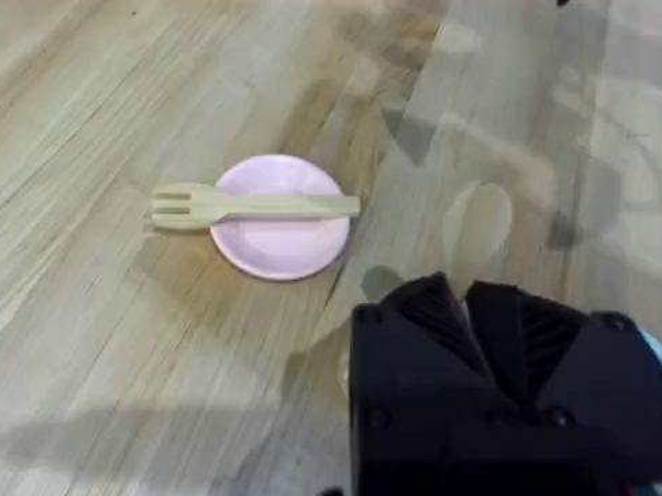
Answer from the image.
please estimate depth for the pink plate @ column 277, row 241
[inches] approx. 11.2 in
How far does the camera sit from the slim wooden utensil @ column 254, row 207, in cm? approx. 27.5 cm
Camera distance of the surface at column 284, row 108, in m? approx. 0.331 m
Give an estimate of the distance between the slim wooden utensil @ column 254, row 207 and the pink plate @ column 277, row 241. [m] approx. 0.024 m
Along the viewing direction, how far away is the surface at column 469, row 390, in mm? approx. 117 mm
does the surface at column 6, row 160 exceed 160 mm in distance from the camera yes
